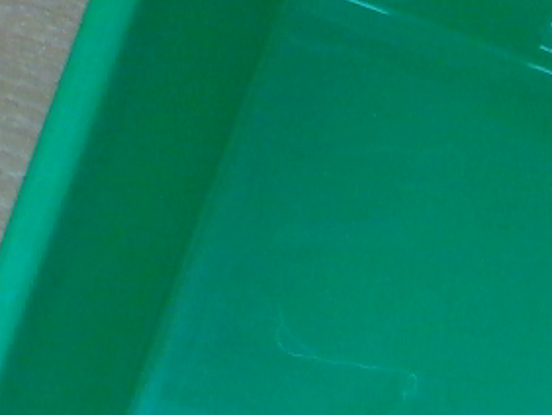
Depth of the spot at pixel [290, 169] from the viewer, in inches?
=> 16.5in
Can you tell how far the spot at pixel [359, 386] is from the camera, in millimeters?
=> 420mm
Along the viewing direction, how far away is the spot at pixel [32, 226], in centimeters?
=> 29.5cm
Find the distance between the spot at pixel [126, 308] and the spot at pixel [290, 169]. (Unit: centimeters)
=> 8.0cm
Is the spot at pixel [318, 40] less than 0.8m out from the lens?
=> yes
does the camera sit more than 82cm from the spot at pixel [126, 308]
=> no
